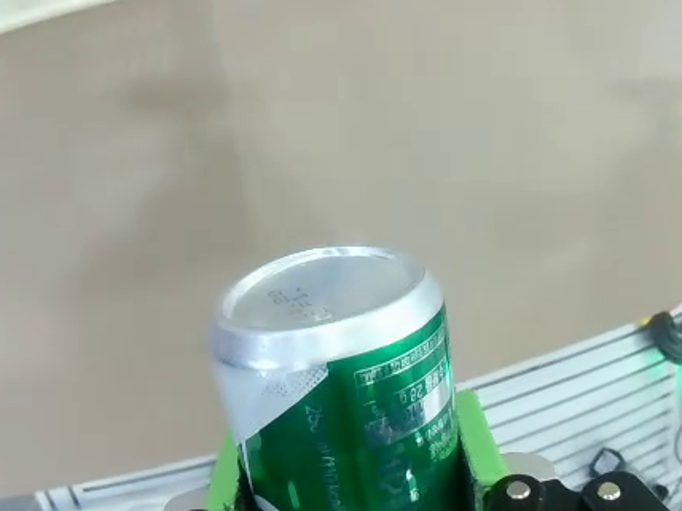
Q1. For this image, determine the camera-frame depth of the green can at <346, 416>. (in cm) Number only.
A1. 10.6

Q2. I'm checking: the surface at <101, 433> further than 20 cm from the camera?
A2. yes

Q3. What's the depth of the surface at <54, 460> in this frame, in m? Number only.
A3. 0.372

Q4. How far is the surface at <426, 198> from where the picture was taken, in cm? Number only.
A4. 45.1

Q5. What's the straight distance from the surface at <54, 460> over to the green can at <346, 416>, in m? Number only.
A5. 0.361

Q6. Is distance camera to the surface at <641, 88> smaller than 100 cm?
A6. yes

